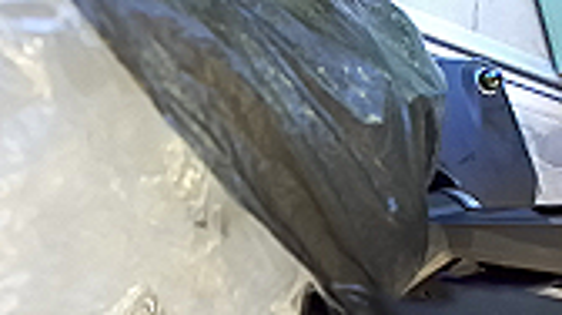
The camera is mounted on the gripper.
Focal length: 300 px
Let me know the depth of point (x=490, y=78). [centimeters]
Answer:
Around 57.9 centimeters.
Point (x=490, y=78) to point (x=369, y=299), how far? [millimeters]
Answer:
Around 614 millimeters.
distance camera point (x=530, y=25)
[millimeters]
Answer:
Around 1067 millimeters.
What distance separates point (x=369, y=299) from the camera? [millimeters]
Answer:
Around 131 millimeters.
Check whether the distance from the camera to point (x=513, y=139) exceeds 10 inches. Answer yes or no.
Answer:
Yes.
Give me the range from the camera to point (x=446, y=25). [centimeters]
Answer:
Around 96.9 centimeters.
